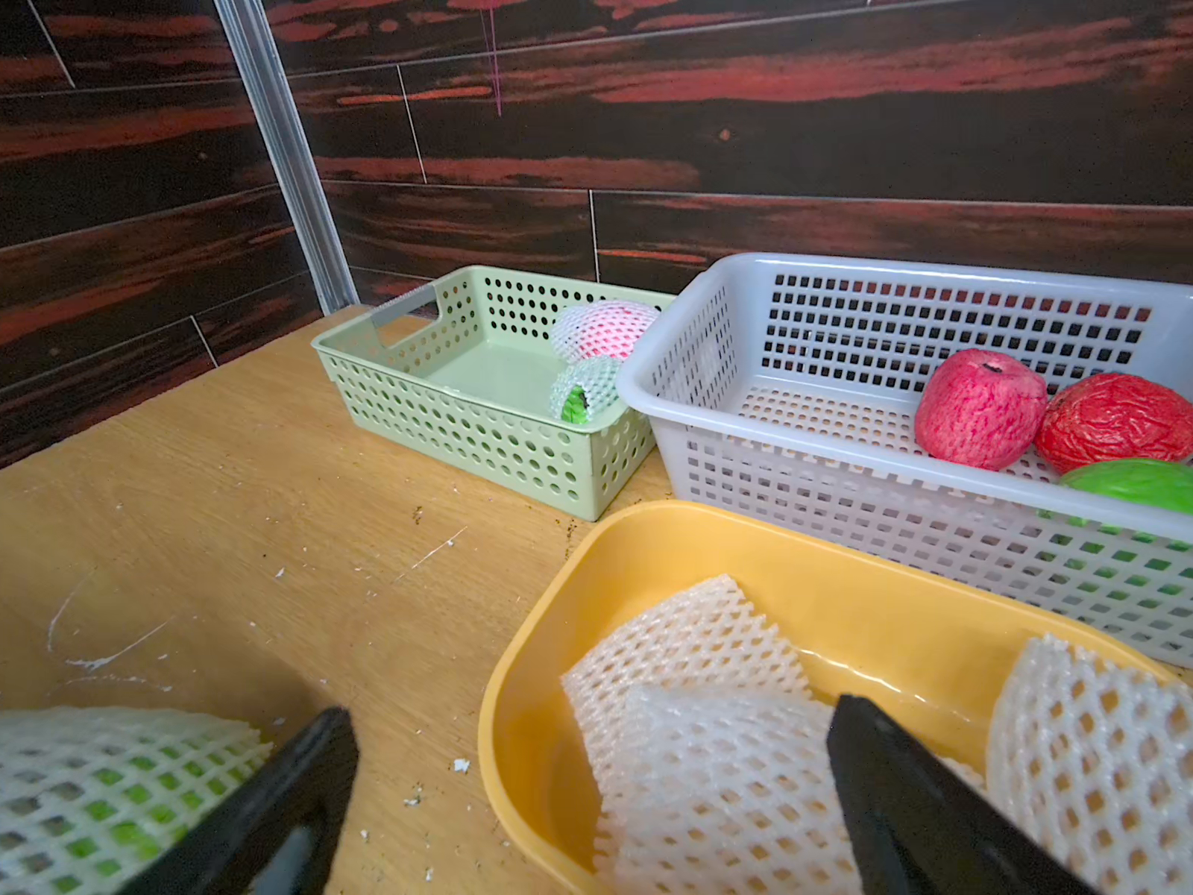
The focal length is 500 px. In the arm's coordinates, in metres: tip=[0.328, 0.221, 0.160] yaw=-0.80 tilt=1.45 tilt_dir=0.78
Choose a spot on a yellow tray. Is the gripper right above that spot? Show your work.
Yellow tray: pixel (906, 638)
Going straight down, the gripper lands: below the image
Gap right in the image ≈ 0.147 m
Gap up in the image ≈ 0.105 m
Image right, in the arm's axes = (cos(yaw), sin(yaw)) = (cos(-0.80), sin(-0.80)) = (0.697, -0.717)
Image up, in the arm's axes = (-sin(yaw), cos(yaw)) = (0.717, 0.697)
Move = gap right × image right + gap up × image up = 0.147 × (0.697, -0.717) + 0.105 × (0.717, 0.697) = (0.178, -0.032) m
New position = tip + move = (0.328, 0.221) + (0.178, -0.032) = (0.506, 0.189) m
Distance to move = √(0.178² + (-0.032)²) = 0.181 m
Lined up (within 0.02 m)? 0.181 ≥ 0.02, so no
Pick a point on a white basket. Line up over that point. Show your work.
White basket: pixel (777, 374)
Going straight down, the gripper lands: below the image
Gap right in the image ≈ 0.167 m
Gap up in the image ≈ 0.377 m
Image right, in the arm's axes = (cos(yaw), sin(yaw)) = (cos(-0.80), sin(-0.80)) = (0.697, -0.717)
Image up, in the arm's axes = (-sin(yaw), cos(yaw)) = (0.717, 0.697)
Move = gap right × image right + gap up × image up = 0.167 × (0.697, -0.717) + 0.377 × (0.717, 0.697) = (0.387, 0.143) m
New position = tip + move = (0.328, 0.221) + (0.387, 0.143) = (0.715, 0.364) m
Distance to move = √(0.387² + 0.143²) = 0.413 m
Already lined up (within 0.02 m)? 0.413 ≥ 0.02, so no
